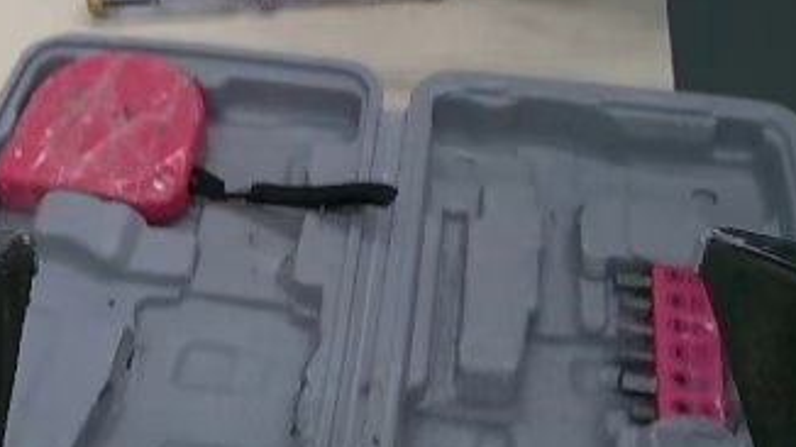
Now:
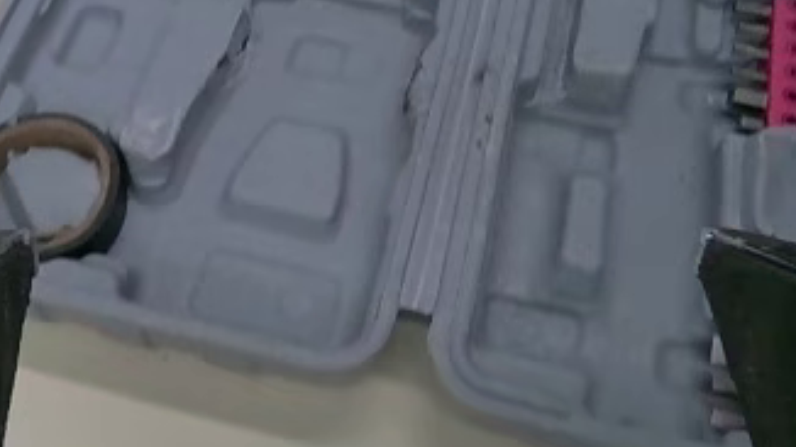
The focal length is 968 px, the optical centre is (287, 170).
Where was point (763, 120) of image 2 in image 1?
[653, 408]
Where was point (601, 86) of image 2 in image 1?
[491, 383]
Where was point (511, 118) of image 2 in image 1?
[400, 432]
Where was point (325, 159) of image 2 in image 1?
out of view
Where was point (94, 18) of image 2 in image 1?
out of view
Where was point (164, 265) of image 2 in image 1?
out of view
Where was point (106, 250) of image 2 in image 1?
out of view
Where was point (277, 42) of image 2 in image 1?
[163, 354]
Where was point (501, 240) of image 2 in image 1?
out of view
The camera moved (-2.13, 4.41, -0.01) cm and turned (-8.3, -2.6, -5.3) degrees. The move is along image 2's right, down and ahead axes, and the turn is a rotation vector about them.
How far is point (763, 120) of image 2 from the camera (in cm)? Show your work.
In image 1: (653, 408)
Lens distortion: small
Without the rotation = (653, 408) rotated by (8.3, 2.6, 5.3) degrees = (676, 301)
Disparity in y = 301 - 120 = 181 px
Pixels from centre = 301 - 170 = 131 px
Depth = (focal length * move down - pixels from centre * move ahead) / disparity = (968 * 4.41 - 131 * (-0.01)) / 181 = (4268.88 - (-1.31)) / 181 = 4270.19 / 181 = 23.6 cm
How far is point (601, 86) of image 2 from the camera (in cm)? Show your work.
In image 1: (491, 383)
Lens distortion: small
Without the rotation = (491, 383) rotated by (8.3, 2.6, 5.3) degrees = (518, 261)
Disparity in y = 261 - 86 = 175 px
Pixels from centre = 261 - 170 = 91 px
Depth = (focal length * move down - pixels from centre * move ahead) / disparity = (968 * 4.41 - 91 * (-0.01)) / 175 = (4268.88 - (-0.91)) / 175 = 4269.79 / 175 = 24.4 cm
